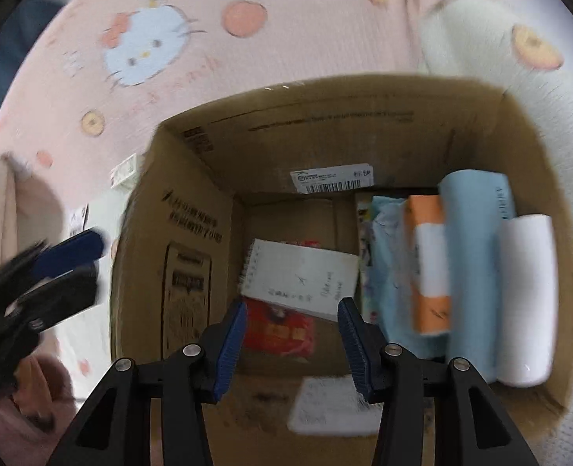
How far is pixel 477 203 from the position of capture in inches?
4.76

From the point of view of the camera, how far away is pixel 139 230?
0.154m

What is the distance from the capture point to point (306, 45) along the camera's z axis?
10.75 inches

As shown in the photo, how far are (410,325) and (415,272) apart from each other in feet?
0.143

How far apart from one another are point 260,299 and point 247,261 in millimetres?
48

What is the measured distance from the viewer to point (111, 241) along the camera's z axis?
0.393 metres

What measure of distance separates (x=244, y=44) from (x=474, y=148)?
1.080 feet

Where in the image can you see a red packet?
(277,332)

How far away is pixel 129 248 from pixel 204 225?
0.089 m

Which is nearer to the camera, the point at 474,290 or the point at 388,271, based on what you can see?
the point at 474,290

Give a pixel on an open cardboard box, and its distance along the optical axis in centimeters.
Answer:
(195,227), 21.4 centimeters

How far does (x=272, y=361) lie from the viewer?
0.247m

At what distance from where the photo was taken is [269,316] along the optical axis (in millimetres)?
262

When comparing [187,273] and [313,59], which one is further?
[313,59]

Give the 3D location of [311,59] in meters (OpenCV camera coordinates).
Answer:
(0.035, -0.257, 0.289)

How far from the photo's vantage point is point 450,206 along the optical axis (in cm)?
13.7

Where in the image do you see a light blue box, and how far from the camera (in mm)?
[473, 250], 118 mm

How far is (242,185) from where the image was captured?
25.7cm

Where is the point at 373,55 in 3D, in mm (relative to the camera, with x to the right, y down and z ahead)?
(125, -261, 267)

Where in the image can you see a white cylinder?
(526, 301)

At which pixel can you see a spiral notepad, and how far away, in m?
(301,278), 0.261 m

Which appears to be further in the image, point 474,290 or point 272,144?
point 272,144
